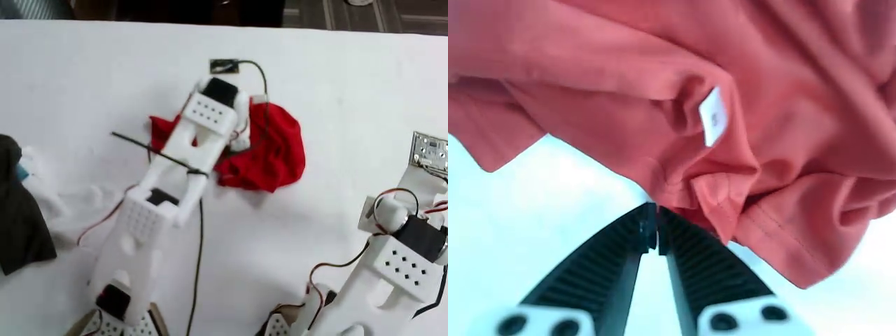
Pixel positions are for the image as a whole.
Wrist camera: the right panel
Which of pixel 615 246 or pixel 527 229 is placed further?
pixel 527 229

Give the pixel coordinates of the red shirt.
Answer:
(658, 106)

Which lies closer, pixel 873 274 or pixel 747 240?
pixel 747 240

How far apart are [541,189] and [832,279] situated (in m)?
0.186

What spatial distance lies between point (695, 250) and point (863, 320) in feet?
0.597

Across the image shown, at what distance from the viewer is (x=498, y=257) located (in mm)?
188

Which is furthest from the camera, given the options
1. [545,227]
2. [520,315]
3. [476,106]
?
[545,227]

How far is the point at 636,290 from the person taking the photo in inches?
7.86

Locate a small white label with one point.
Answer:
(713, 115)

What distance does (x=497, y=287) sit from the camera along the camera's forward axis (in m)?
0.195

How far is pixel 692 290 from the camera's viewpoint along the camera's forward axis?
0.293ft

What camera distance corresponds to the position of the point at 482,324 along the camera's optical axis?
0.071m

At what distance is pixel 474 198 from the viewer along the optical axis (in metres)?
0.174

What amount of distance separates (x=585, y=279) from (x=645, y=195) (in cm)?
8.9

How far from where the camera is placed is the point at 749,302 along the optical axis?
0.265ft

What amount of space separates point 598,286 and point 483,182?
0.119m

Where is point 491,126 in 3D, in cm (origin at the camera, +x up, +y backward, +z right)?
(2.0, -15.3, -8.7)

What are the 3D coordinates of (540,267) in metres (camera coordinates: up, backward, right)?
(-0.059, -0.191, -0.079)

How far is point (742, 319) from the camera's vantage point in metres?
0.075
